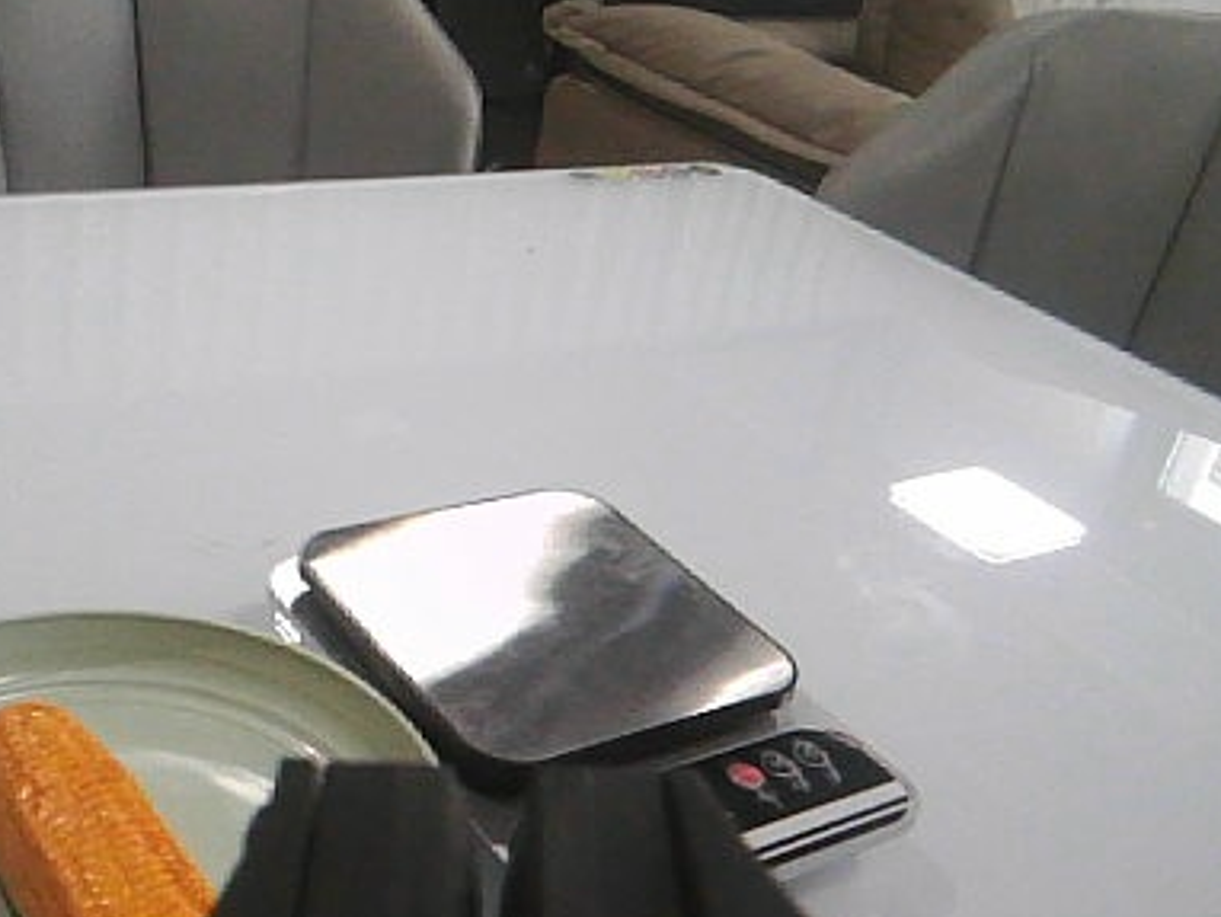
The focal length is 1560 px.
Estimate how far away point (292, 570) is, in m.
0.560
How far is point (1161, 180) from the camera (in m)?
1.118
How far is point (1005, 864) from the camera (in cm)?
52.2
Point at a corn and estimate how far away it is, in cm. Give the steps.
Pixel: (97, 877)
Opposite edges: (12, 903), (160, 819)
Size in pixels = sqrt((160 - 12)**2 + (903 - 819)**2) = 170 px
True size ~ 4.1 cm
Depth = focal length * true size / size in pixels = 1560 * 4.1 / 170 = 37.6 cm
